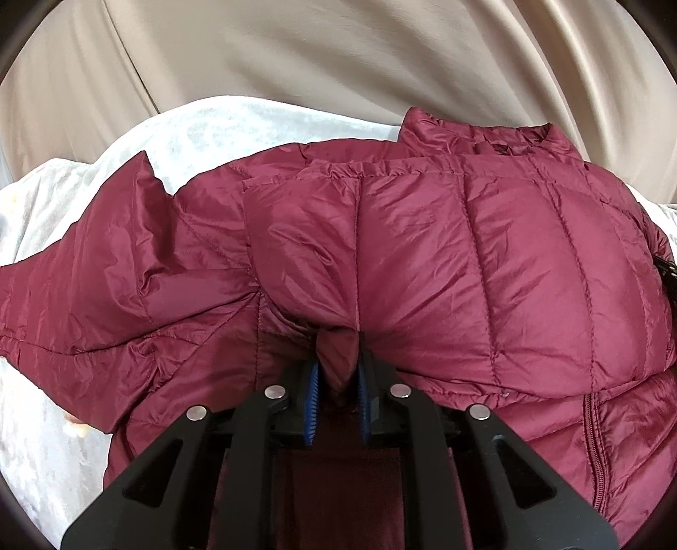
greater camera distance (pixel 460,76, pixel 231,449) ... pixel 460,76
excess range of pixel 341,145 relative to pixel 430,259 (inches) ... 2
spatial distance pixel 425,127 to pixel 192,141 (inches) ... 9
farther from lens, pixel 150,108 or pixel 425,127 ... pixel 150,108
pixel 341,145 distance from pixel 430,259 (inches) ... 5
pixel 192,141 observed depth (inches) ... 8
